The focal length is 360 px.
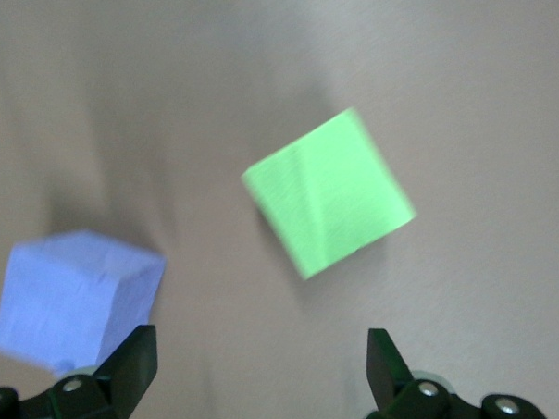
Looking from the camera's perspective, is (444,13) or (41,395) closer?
(41,395)

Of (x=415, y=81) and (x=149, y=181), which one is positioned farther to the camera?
(x=149, y=181)

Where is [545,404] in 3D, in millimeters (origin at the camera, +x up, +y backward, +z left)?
(-124, -223, -169)

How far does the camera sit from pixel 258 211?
235 millimetres

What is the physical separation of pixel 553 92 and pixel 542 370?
172mm

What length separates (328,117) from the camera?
0.225 metres

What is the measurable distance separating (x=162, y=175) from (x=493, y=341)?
0.241 metres

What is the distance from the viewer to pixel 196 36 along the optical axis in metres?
0.231

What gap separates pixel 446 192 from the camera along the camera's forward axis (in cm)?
22.1

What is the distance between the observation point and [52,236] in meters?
0.253

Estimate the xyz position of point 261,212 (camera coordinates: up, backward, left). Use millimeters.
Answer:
(-2, -235, 12)

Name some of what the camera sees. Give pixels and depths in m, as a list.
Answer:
- purple block (74, 301): 0.190 m
- green block (329, 193): 0.169 m

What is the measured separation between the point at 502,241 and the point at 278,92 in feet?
0.552

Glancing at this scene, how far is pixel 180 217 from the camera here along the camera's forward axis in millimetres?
242

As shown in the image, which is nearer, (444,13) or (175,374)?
(444,13)

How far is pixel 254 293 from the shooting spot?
0.786 feet

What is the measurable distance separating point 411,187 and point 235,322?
0.477ft

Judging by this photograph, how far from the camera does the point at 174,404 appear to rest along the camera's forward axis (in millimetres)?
252
